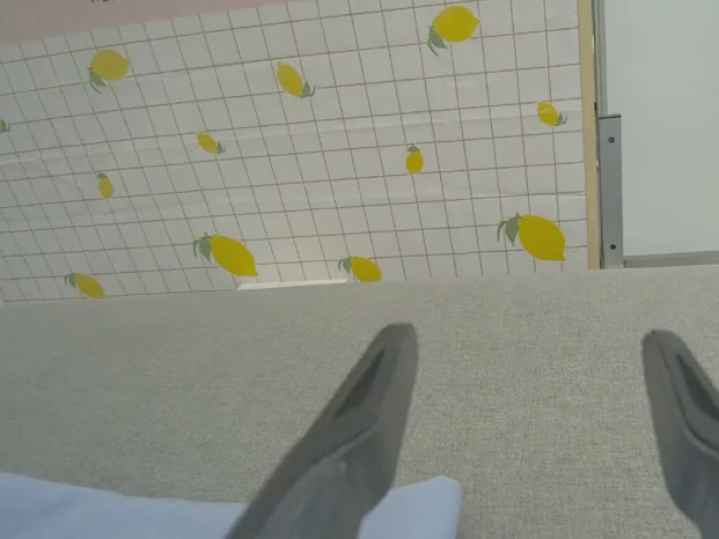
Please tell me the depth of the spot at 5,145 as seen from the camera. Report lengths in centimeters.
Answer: 124.1 cm
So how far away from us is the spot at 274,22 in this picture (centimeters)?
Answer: 97.5 cm
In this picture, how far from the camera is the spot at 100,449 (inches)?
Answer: 14.8 in
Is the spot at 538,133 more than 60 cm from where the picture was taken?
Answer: yes
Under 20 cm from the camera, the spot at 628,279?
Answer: no
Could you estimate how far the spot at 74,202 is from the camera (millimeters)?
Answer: 1253 mm
